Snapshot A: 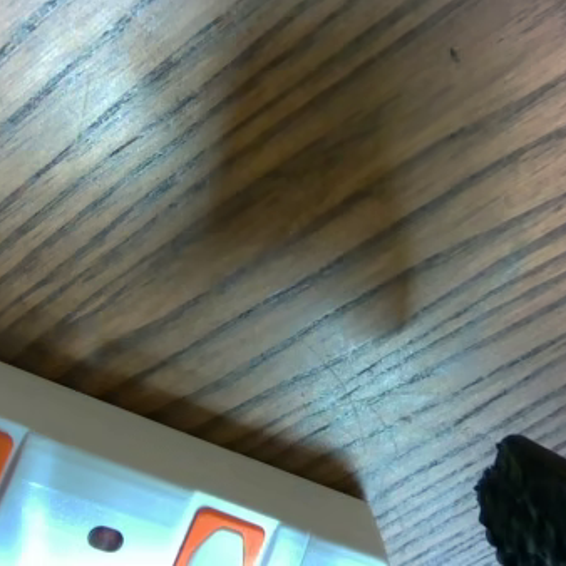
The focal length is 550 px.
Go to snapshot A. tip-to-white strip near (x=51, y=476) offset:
left by 3.4 centimeters / down by 0.8 centimeters / forward by 0.4 centimeters
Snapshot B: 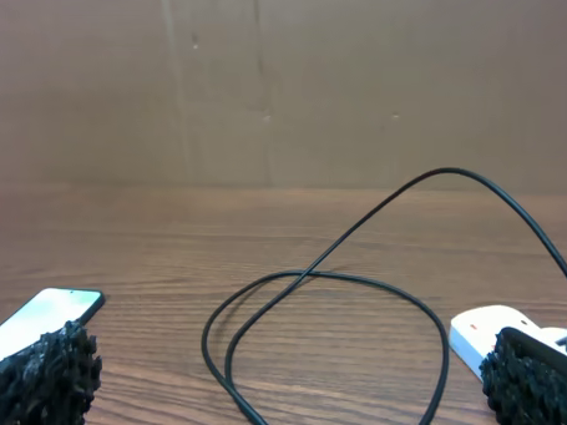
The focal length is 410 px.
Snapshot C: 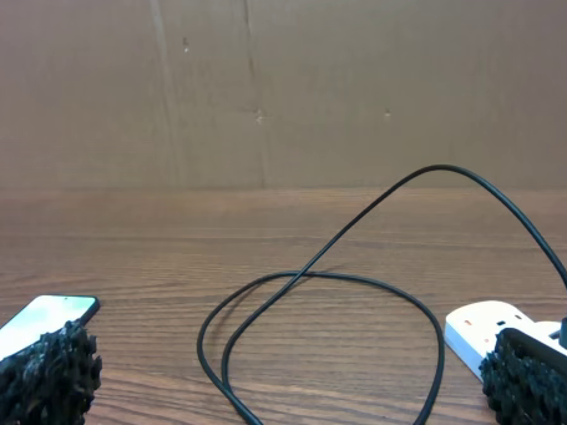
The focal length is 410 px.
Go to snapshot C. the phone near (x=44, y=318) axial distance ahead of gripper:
23.4 centimeters
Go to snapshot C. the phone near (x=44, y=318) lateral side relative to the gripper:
left
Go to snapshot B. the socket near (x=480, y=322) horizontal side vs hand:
right
